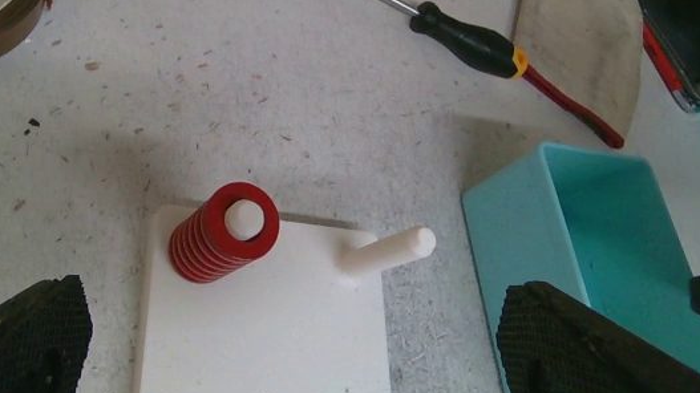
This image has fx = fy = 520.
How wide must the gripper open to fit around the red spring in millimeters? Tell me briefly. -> Somewhere near 27mm.
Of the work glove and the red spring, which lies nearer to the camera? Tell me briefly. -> The red spring.
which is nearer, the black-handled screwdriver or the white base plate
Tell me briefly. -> The white base plate is nearer the lens.
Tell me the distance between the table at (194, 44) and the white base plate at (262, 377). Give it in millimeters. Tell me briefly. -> Somewhere around 176mm.
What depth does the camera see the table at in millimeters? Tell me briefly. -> Depth: 293mm.
